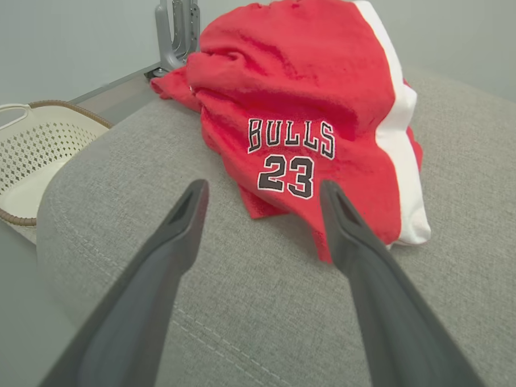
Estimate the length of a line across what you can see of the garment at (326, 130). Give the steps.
Real span ~ 22.6 cm
Endpoints: (234, 10), (413, 244)
Span in the image = sqrt((413 - 234)**2 + (244 - 10)**2) = 295 px
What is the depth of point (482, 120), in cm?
30.9
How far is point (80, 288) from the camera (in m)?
0.18
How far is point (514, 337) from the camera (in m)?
0.16
